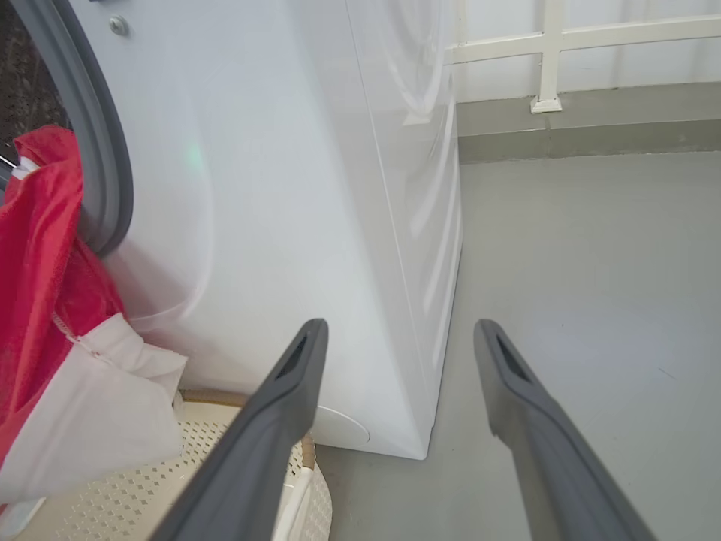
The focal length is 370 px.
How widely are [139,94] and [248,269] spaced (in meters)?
0.11

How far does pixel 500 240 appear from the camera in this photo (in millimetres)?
683

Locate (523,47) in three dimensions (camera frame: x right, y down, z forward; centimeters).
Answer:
(38.3, -52.7, 87.8)

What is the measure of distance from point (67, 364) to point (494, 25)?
1060mm

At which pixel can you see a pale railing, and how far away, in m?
(547,52), 0.865 m

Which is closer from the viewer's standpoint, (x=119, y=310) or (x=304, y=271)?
(x=304, y=271)

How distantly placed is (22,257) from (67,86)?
0.13m

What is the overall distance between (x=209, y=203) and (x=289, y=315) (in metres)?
0.09

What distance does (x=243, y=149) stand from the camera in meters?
0.18

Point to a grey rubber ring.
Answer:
[104, 150]

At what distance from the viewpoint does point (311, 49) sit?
0.494ft

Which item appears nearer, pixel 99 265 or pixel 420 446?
pixel 99 265

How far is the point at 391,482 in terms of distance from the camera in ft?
1.31

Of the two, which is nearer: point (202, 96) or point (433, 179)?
point (202, 96)

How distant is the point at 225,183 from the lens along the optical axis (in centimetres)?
20.1

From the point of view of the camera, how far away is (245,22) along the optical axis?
14.7 centimetres

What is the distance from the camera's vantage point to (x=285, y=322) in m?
0.27

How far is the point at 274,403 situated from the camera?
74 millimetres

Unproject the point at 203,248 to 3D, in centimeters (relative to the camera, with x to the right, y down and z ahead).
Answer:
(-10.3, -1.4, 25.1)
